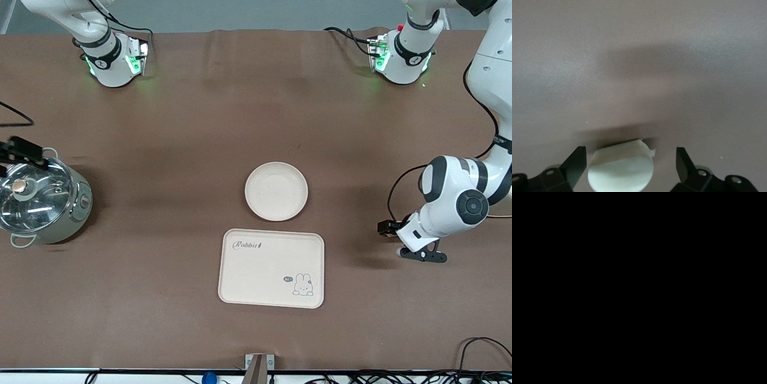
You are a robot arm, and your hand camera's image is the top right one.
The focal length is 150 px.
the bun at column 621, row 170 depth estimate ... 14.3 cm
the bun at column 621, row 170 in-plane gripper correction ... 0.7 cm left, 0.3 cm down
